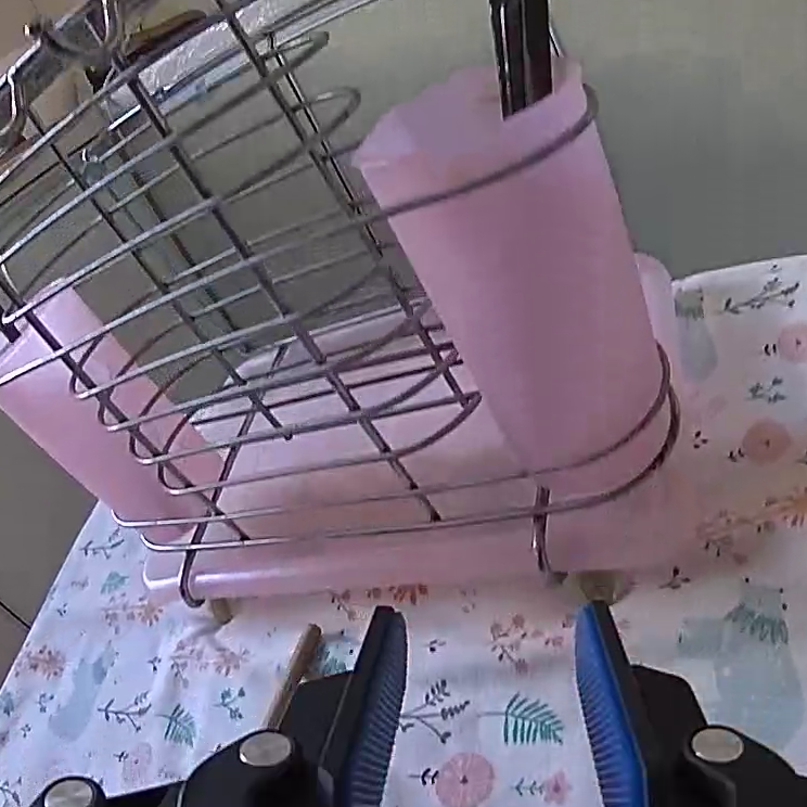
How far away does the pink cup at (527, 269) sit from the point where this was shot? Roughly is fine. Answer in a sentence.
The pink cup at (527, 269) is at a depth of 6 inches.
How much is the width of the pink cup at (527, 269)? Roughly is fine. Answer in a sentence.
To grasp the pink cup at (527, 269), the gripper must open about 2 inches.
How far is the chopstick at (304, 656) from me, looking through this camera? Roughly is fine. Answer in a sentence.
The distance from the camera to the chopstick at (304, 656) is 10 inches.
